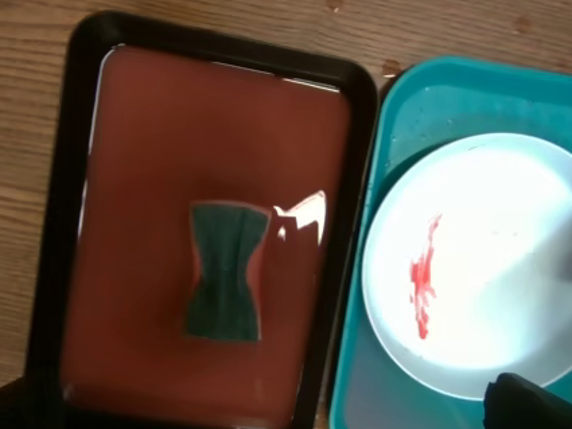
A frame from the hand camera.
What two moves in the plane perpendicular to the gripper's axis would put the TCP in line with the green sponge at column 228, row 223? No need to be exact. Left 3 centimeters / down 4 centimeters
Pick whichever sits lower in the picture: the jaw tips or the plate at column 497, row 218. The jaw tips
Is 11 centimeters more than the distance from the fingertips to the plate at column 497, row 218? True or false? False
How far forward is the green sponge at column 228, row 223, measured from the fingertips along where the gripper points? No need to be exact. 18 centimeters
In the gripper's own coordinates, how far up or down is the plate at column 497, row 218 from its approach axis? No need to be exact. Down 5 centimeters
